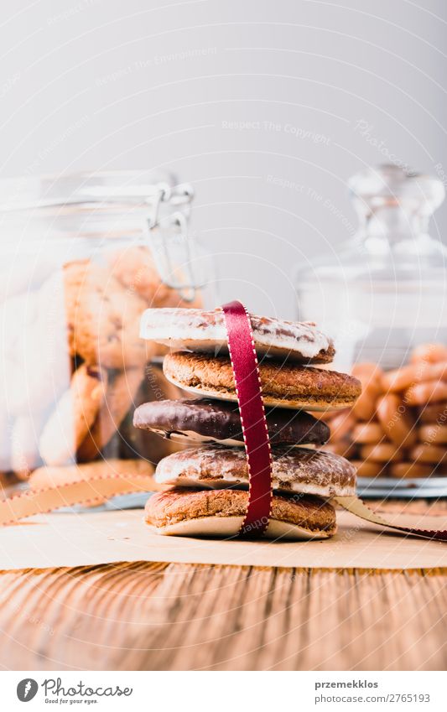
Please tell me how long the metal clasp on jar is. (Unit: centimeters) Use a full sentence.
A ruler laid along the metal clasp on jar would read about 4.9 cm.
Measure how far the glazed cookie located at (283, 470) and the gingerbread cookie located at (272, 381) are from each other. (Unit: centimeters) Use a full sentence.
The glazed cookie located at (283, 470) and the gingerbread cookie located at (272, 381) sit about 3.0 cm from each other.
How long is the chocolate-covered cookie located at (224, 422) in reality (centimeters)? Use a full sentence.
The true length of the chocolate-covered cookie located at (224, 422), not its pixel size, is 6.7 cm.
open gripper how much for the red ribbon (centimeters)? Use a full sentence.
From the image, the width of the red ribbon is estimated at 0.8 cm.
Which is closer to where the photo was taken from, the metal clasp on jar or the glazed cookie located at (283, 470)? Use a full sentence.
Between the glazed cookie located at (283, 470) and the metal clasp on jar, the nearer to the camera turns out to be the glazed cookie.
